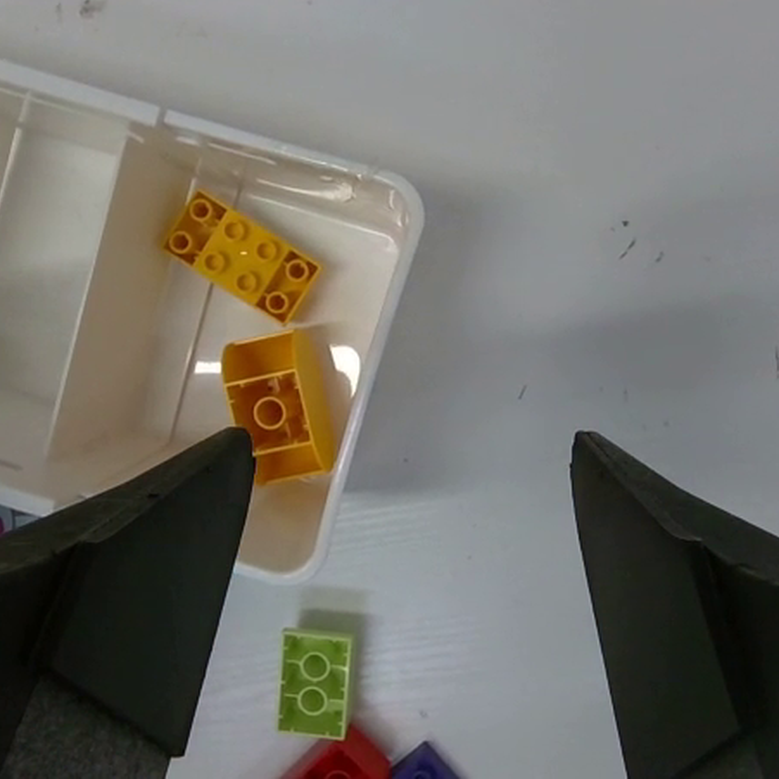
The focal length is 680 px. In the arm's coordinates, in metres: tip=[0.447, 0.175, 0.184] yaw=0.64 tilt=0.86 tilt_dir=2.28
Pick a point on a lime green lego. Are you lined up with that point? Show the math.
Lime green lego: pixel (313, 709)
Going straight down, the gripper lands at: (453, 396)
Gap right in the picture ≈ -0.061 m
Gap up in the picture ≈ -0.140 m
Picture right, in the arm's axes = (cos(yaw), sin(yaw)) = (cos(0.64), sin(0.64)) = (0.802, 0.597)
Picture up, in the arm's axes = (-sin(yaw), cos(yaw)) = (-0.597, 0.802)
Move = gap right × picture right + gap up × picture up = -0.061 × (0.802, 0.597) + (-0.140) × (-0.597, 0.802) = (0.035, -0.149) m
New position = tip + move = (0.447, 0.175) + (0.035, -0.149) = (0.482, 0.026) m
Length of the move = √(0.035² + (-0.149)²) = 0.153 m
Lined up (within 0.02 m)? 0.153 ≥ 0.02, so no
